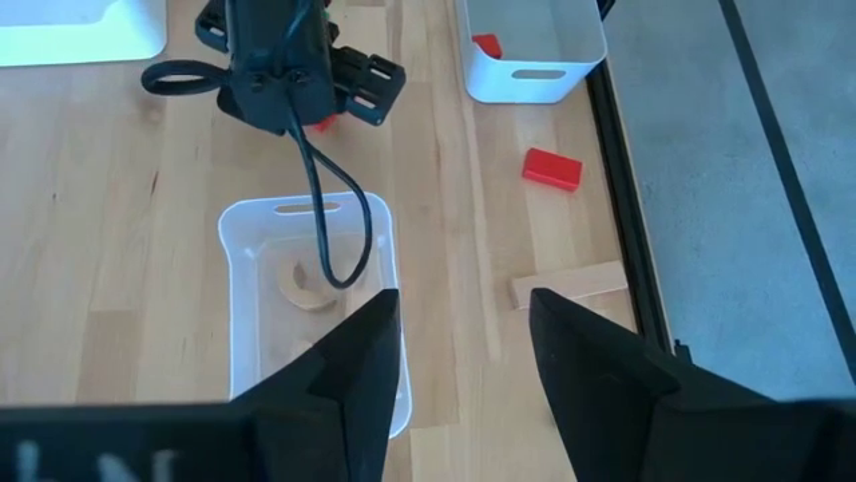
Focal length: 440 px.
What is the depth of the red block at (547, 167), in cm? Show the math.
Physical size ≈ 6.4 cm
Edges: (524, 161), (580, 177)
Apparent size = √((580 - 524)² + (177 - 161)²) = 58 px
Depth = focal length · physical size / apparent size = 440 · 6.4 / 58 = 48.6 cm
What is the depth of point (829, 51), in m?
1.708
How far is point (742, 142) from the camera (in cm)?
153.2
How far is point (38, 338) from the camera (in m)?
0.378
